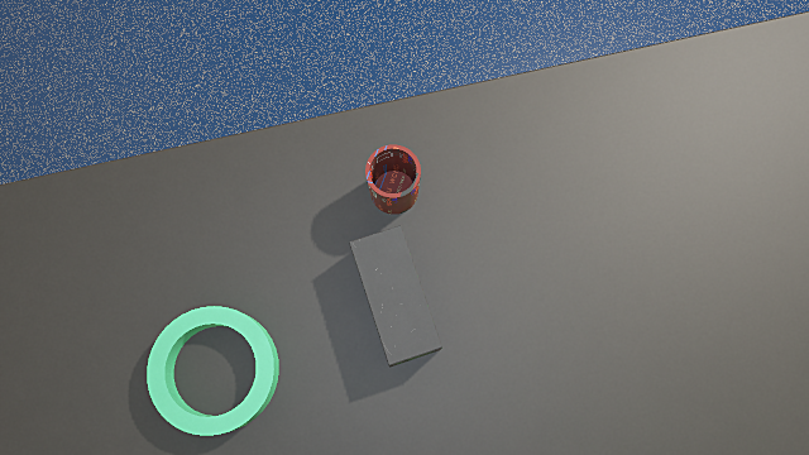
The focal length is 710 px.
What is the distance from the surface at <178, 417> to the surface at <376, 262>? 205 mm
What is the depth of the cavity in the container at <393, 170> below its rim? 59 mm
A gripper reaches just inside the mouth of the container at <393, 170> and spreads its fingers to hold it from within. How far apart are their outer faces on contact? 39 mm
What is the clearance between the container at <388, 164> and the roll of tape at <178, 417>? 146 mm
